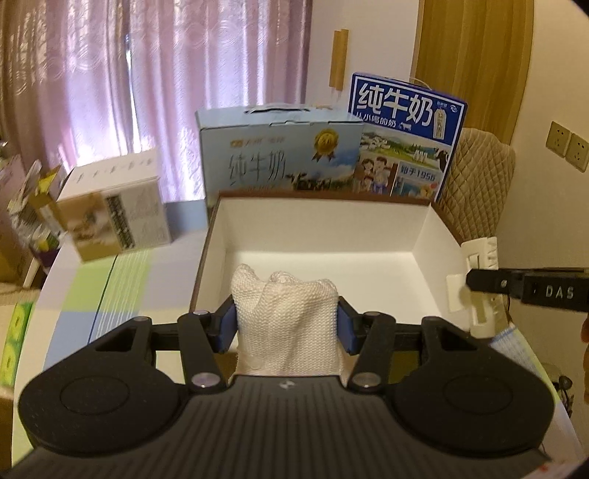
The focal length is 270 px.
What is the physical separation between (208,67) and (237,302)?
131.5 cm

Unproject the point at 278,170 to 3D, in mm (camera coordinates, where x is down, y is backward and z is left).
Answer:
(-104, -435, 14)

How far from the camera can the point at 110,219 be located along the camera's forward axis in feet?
1.227

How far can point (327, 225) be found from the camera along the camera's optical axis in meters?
0.426

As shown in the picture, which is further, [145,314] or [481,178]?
[481,178]

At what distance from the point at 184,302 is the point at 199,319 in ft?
0.988

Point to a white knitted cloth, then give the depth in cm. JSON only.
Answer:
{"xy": [285, 317], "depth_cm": 12.4}

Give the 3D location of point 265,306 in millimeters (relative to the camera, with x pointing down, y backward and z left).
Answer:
(34, -127, 10)

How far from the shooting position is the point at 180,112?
1171 mm

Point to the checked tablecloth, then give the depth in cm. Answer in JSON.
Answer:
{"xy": [92, 291], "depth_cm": 35.3}

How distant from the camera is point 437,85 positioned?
0.508 metres

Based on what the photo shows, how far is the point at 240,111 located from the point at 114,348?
427 millimetres

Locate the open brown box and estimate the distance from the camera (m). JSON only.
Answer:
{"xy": [320, 258], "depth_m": 0.453}

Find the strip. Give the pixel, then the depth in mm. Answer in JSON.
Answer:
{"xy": [482, 315], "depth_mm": 219}

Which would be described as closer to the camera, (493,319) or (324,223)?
(493,319)

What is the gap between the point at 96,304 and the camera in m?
0.336

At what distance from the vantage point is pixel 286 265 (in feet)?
1.432

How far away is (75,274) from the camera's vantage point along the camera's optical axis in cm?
37.0

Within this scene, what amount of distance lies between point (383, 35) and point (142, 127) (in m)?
1.126

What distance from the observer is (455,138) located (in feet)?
1.413
